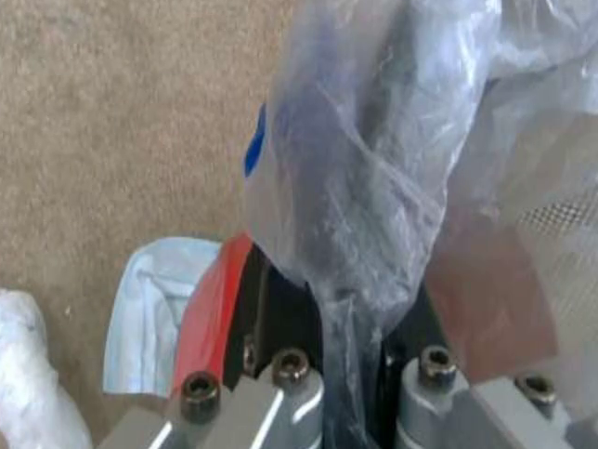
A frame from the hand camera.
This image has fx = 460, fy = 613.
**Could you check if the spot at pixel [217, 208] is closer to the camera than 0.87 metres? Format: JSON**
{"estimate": true}

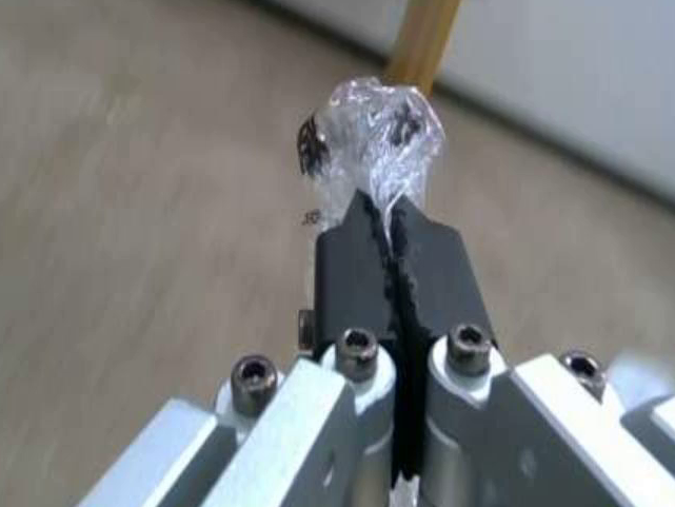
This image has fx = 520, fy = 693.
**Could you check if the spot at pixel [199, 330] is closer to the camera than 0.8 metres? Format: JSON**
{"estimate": true}

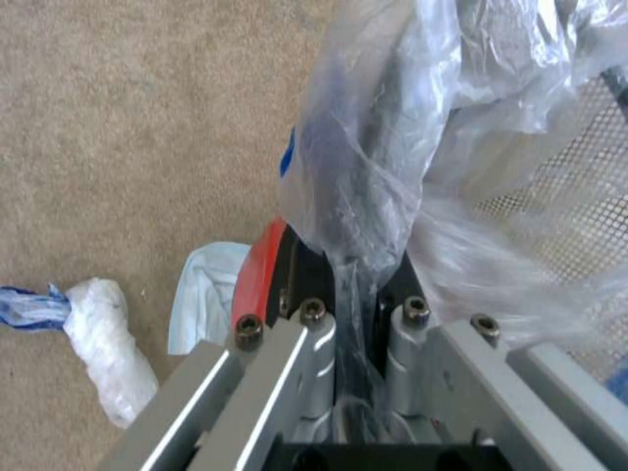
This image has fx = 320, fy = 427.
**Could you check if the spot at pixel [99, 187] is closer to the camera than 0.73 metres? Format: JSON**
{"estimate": true}

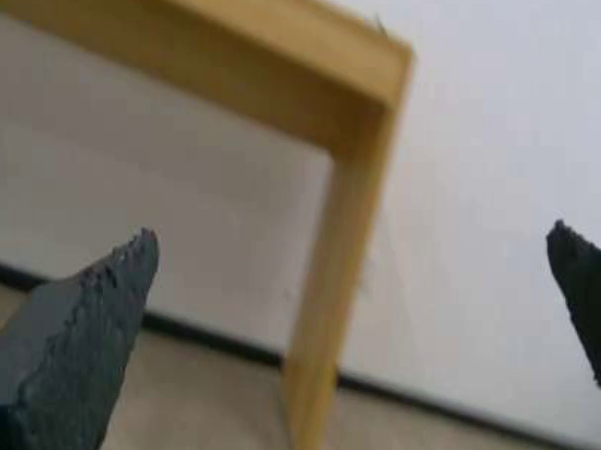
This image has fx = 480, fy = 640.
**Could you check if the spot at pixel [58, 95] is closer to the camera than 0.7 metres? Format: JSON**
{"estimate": false}

